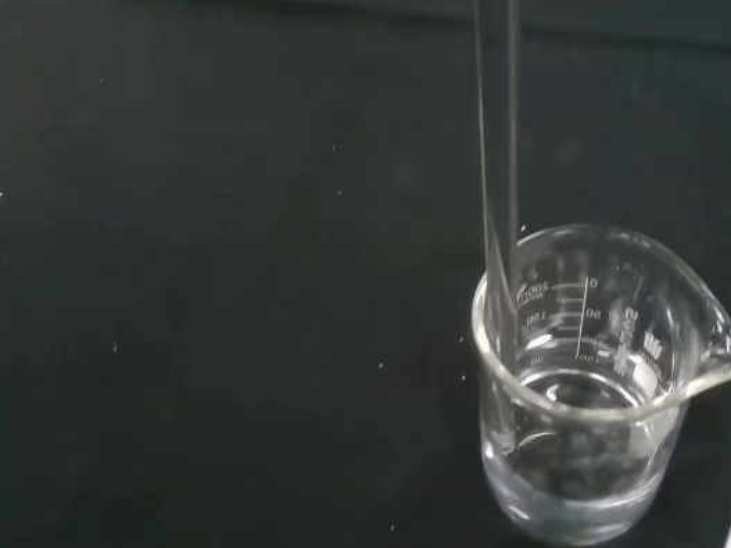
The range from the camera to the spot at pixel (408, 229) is 0.396 m.
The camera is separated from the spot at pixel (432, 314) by 0.365 m.
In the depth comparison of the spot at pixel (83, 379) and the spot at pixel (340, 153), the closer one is the spot at pixel (83, 379).
